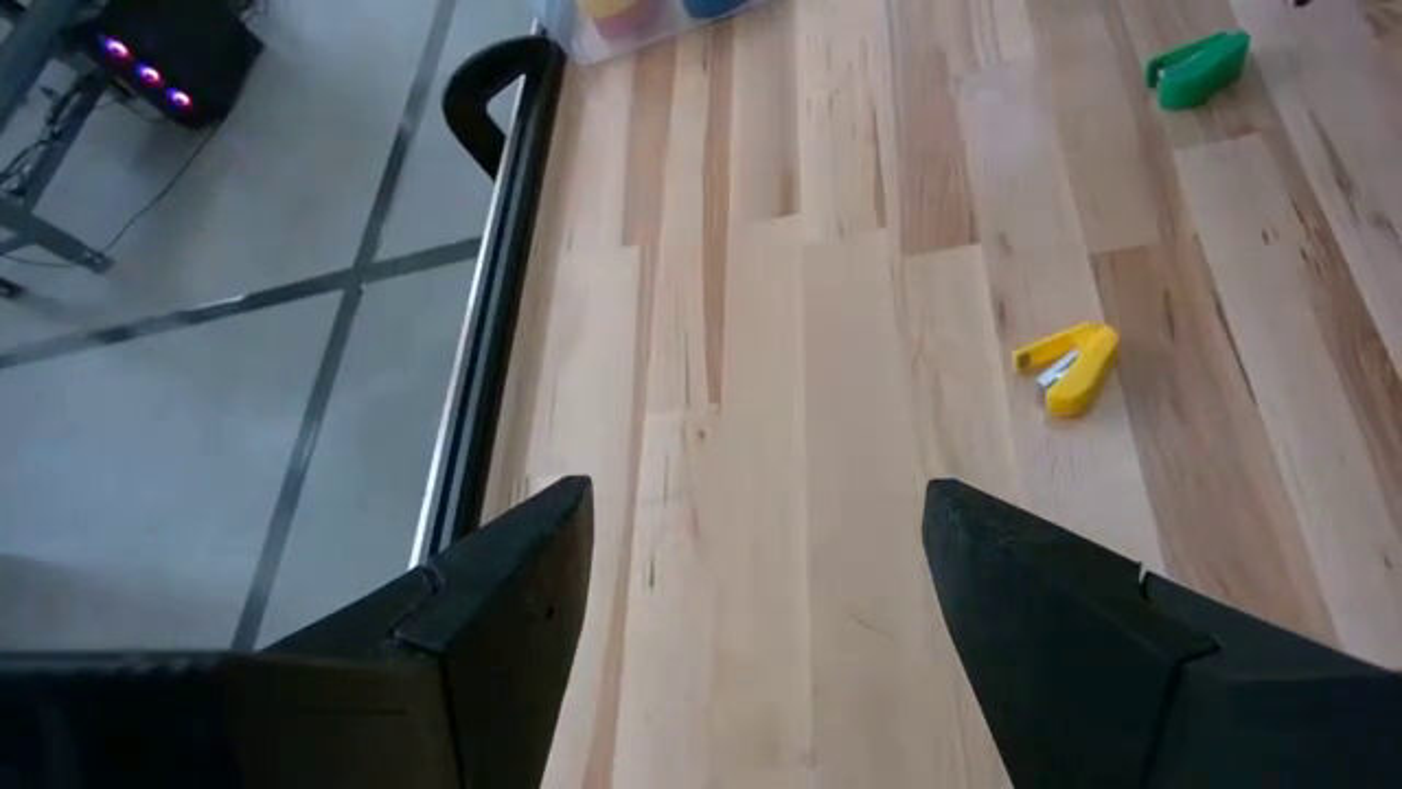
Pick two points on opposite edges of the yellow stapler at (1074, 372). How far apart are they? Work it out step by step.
Physical size ~ 3.3 cm
Endpoints: (1059, 334), (1088, 405)
Size in the image = sqrt((1088 - 1059)**2 + (405 - 334)**2) = 77 px
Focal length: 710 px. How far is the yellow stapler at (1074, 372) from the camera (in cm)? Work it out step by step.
Depth = focal length * physical size / size in the image = 710 * 3.3 / 77 = 30.4 cm
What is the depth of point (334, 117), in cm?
254.8
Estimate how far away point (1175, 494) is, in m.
0.27
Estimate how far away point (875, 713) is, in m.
0.28
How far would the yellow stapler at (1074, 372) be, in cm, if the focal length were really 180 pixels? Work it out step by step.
Depth = focal length * physical size / size in the image = 180 * 3.3 / 77 = 7.7 cm
